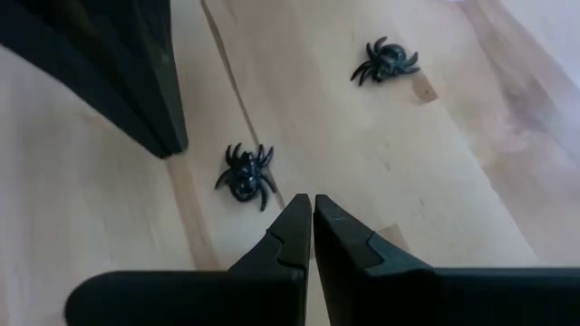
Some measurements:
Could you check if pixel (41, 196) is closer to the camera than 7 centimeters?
Nope.
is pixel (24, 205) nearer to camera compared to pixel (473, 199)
Nope.
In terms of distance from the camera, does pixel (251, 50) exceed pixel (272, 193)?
Yep.
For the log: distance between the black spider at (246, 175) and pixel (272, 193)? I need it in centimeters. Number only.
1.5
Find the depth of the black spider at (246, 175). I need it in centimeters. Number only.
13.4
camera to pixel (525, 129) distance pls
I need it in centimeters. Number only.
12.8
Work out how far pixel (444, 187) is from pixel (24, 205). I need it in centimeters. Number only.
19.7
